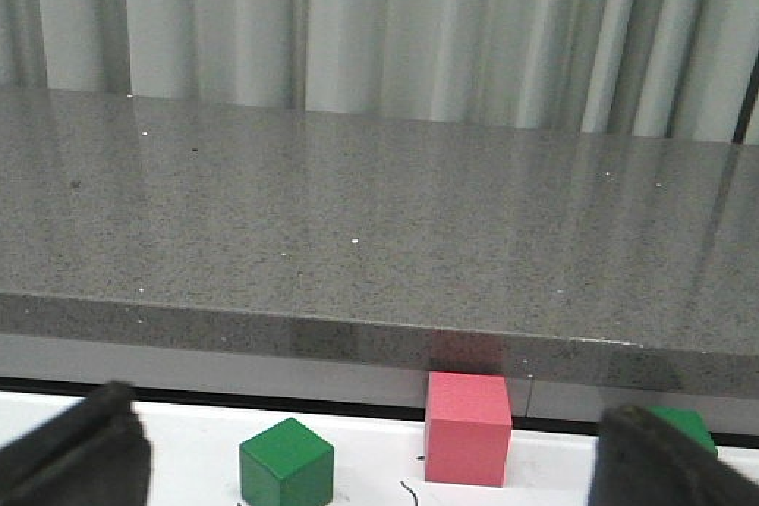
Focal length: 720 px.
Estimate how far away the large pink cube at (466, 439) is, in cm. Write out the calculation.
Physical size ≈ 8.1 cm
Edges: (463, 483), (472, 375)
Size in pixels = √((472 - 463)² + (483 - 375)²) = 108 px
Depth = focal length · physical size / size in pixels = 720 · 8.1 / 108 = 54.0 cm
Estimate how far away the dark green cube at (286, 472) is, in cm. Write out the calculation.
Physical size ≈ 7.0 cm
Edges: (246, 499), (329, 444)
Size in pixels = √((329 - 246)² + (499 - 444)²) = 100 px
Depth = focal length · physical size / size in pixels = 720 · 7.0 / 100 = 50.4 cm
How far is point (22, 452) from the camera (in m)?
0.080
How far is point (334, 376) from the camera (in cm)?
59.6
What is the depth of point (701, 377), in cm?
56.9
